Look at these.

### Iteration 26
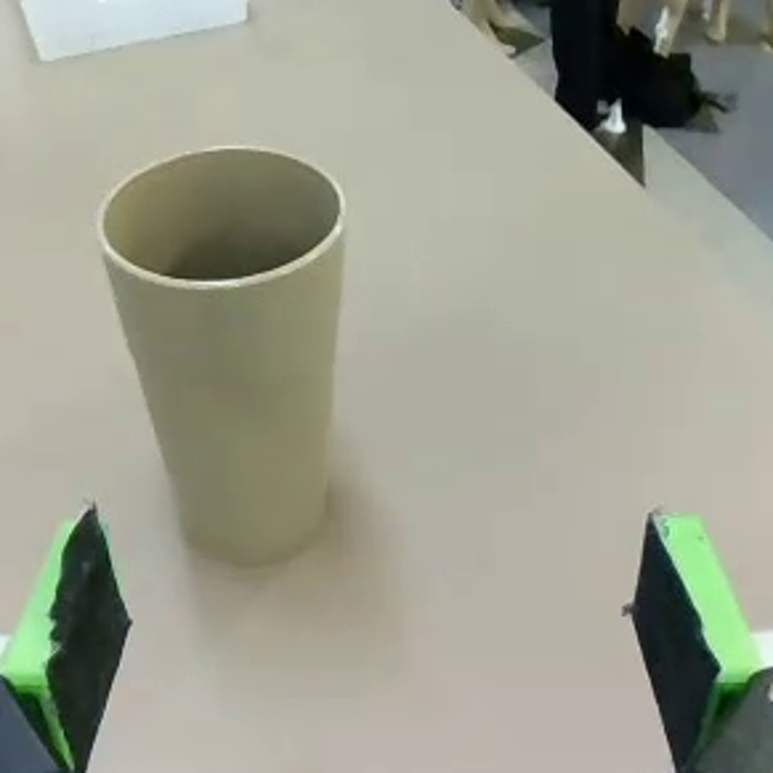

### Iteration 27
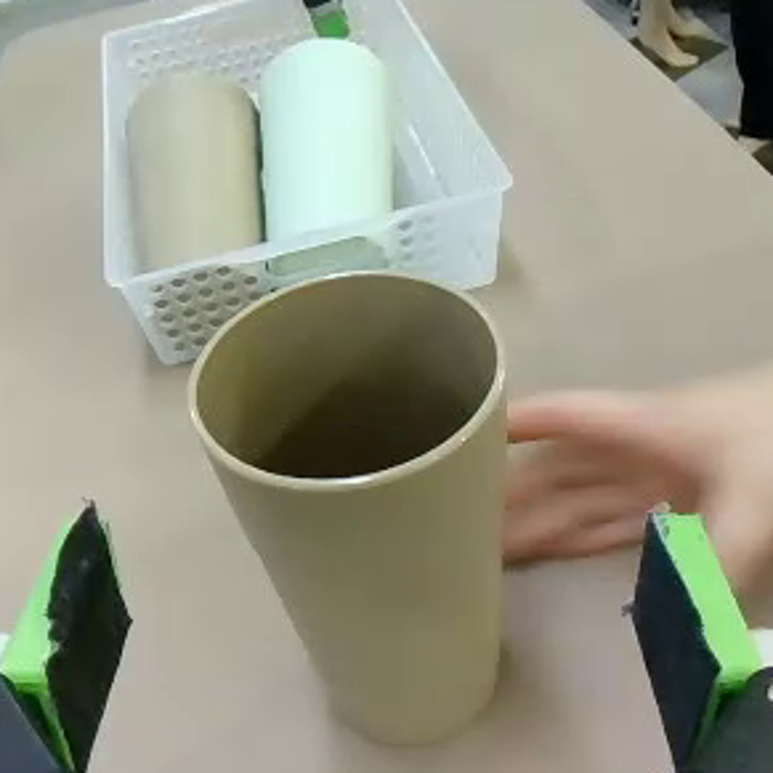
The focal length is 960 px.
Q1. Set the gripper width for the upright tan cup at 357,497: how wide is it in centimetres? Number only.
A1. 7.3

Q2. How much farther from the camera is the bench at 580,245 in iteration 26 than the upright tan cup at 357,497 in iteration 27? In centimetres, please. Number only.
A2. 35.1

